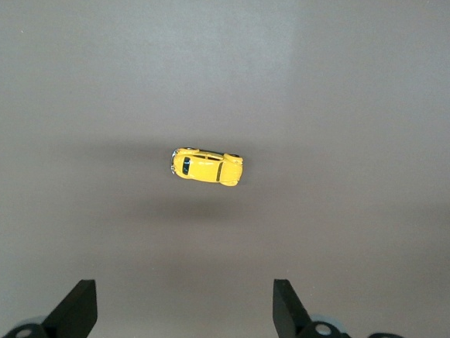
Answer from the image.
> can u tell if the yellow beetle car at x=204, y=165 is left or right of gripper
Right!
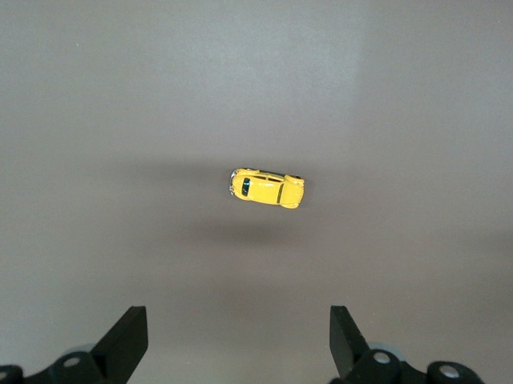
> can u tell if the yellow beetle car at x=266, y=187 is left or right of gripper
Right!
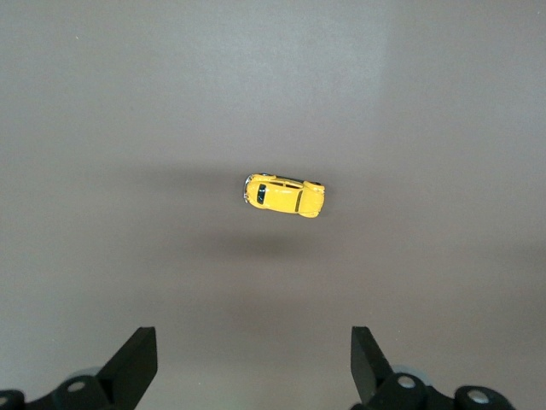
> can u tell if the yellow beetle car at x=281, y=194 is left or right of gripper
Right!
